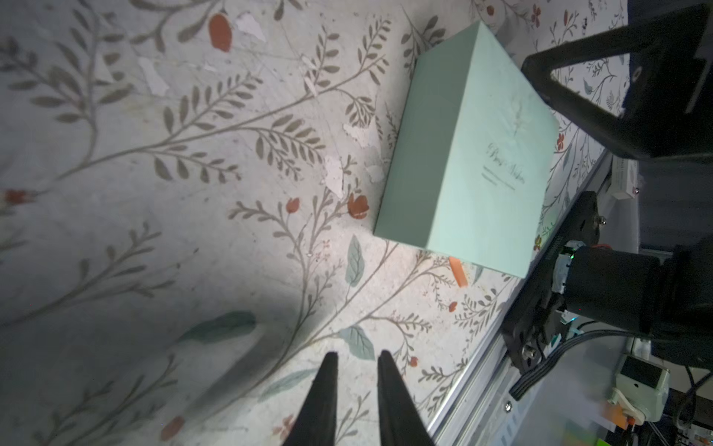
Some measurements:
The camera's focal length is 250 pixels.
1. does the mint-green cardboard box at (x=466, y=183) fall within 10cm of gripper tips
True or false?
true
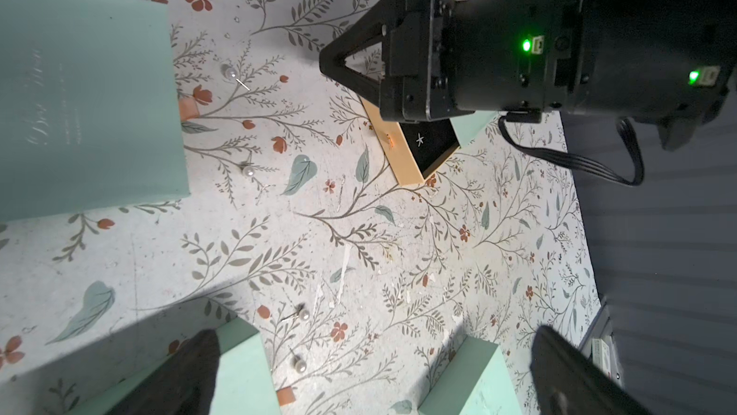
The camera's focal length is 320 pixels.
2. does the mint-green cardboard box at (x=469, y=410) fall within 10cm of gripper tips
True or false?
false
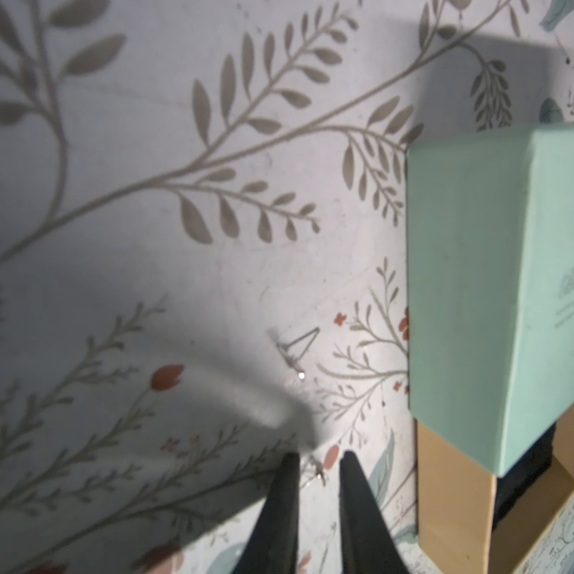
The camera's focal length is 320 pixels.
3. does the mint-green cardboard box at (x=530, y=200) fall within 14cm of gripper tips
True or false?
true
